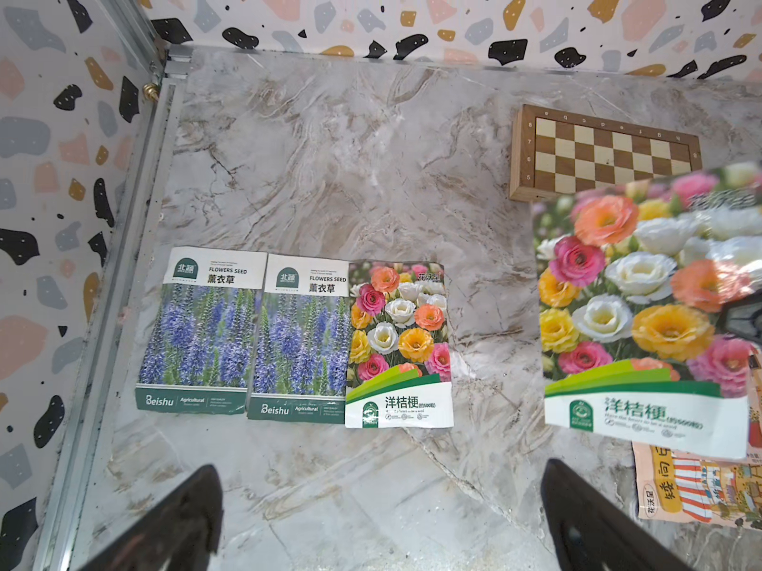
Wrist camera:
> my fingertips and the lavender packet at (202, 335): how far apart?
roughly 12.6 inches
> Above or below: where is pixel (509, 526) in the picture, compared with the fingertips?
below
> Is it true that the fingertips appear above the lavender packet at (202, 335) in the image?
no
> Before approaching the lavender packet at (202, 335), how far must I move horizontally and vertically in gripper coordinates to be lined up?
7.7 inches to the left, 4.1 inches down
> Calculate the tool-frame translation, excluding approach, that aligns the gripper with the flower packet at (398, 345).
0.7 inches to the right, 4.7 inches down
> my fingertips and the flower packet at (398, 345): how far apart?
roughly 10.3 inches
